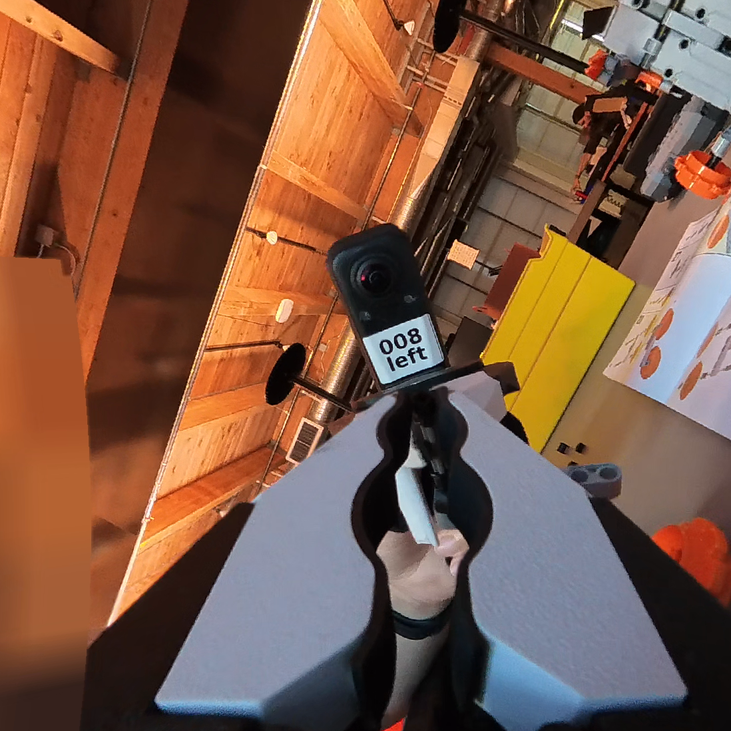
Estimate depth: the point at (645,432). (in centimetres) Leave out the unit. 25.1
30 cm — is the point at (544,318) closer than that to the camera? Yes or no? No.
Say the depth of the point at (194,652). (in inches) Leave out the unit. 2.7
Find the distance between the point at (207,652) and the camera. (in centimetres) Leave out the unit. 6.8
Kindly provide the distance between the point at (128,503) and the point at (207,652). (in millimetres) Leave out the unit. 4427
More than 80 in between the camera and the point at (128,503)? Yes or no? Yes.
